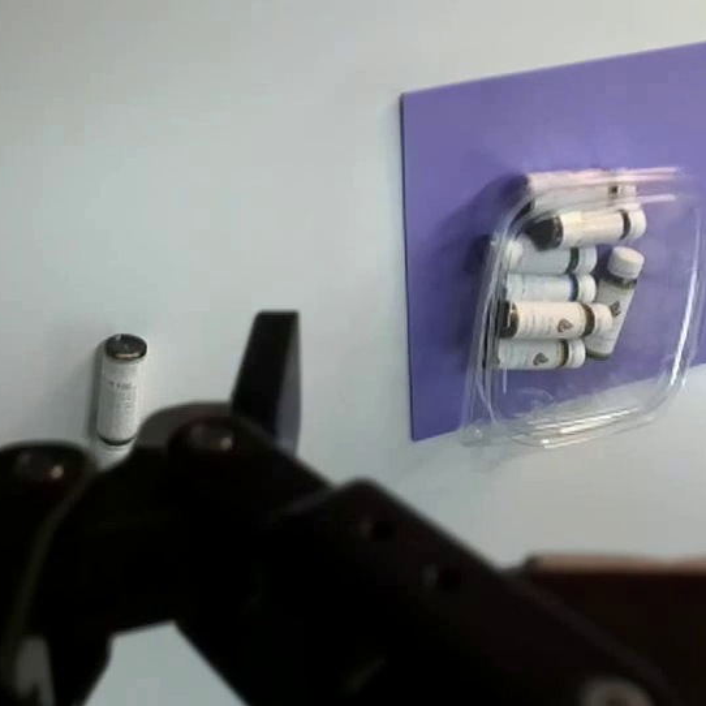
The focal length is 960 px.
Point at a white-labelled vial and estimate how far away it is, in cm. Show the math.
Pixel: (616, 287)
Endpoints: (592, 357), (630, 248)
Apparent size = sqrt((630 - 592)^2 + (357 - 248)^2) = 115 px
Actual size ≈ 8.1 cm
Depth = focal length * actual size / apparent size = 960 * 8.1 / 115 = 67.6 cm
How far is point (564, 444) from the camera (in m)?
0.718
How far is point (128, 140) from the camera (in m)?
0.502
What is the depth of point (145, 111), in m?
0.499
